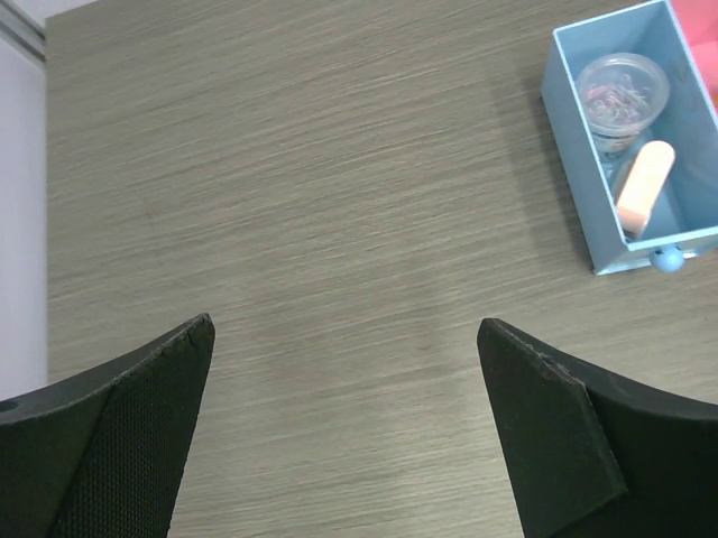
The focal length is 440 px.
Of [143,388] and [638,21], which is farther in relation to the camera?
[638,21]

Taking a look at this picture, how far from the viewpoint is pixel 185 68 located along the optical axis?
44.7 centimetres

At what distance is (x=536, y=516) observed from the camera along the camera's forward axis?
106mm

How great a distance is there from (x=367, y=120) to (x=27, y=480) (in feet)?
1.233

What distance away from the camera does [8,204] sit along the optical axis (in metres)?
0.431

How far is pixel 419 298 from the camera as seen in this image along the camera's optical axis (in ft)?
1.154

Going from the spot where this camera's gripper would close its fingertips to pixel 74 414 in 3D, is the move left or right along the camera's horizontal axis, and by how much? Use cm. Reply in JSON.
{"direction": "left", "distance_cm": 4.5}

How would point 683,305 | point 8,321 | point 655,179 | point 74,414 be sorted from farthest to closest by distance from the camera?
point 8,321, point 683,305, point 655,179, point 74,414

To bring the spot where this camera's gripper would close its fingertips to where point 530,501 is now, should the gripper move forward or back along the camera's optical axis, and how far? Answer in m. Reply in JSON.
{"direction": "back", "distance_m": 0.040}

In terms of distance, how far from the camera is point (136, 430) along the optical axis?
95mm

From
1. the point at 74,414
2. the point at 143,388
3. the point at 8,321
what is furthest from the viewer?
the point at 8,321

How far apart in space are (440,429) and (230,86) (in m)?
0.369

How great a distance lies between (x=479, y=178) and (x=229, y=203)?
22.2cm

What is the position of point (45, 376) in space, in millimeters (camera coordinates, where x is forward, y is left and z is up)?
(397, 287, -95)

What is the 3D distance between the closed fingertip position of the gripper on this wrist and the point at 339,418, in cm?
21.6

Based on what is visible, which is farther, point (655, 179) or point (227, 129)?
point (227, 129)

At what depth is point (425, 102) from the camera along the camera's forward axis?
1.277 feet

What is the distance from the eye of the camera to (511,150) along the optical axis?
0.365 m

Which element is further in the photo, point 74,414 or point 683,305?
point 683,305

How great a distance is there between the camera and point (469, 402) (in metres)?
0.327

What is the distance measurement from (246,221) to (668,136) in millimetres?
342

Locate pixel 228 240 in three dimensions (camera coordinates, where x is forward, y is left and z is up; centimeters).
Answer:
(39.4, 11.8, 2.8)

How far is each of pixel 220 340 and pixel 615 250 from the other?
0.306m

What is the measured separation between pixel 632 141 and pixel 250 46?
355 mm

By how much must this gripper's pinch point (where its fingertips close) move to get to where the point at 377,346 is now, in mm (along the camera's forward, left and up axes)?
(200, -17, -41)

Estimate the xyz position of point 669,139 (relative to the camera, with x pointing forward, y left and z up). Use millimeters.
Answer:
(321, -228, 97)

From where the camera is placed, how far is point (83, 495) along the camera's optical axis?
3.00 inches
